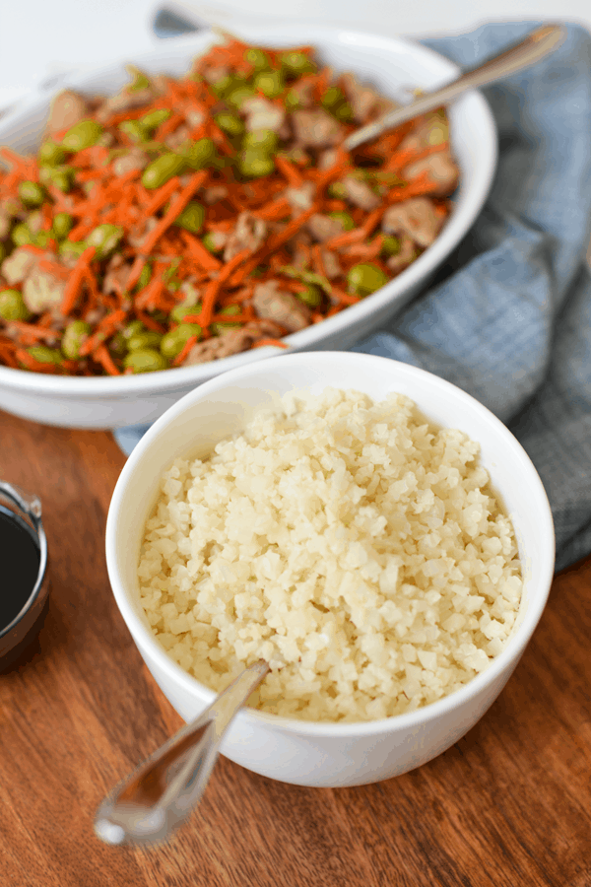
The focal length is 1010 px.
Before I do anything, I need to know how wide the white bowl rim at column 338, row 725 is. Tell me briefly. Looks like 0.133 m.
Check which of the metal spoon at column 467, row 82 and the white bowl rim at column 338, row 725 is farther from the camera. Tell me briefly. Probably the metal spoon.
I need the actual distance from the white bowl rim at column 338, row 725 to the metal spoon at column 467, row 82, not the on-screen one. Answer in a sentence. My estimate is 0.354 m.
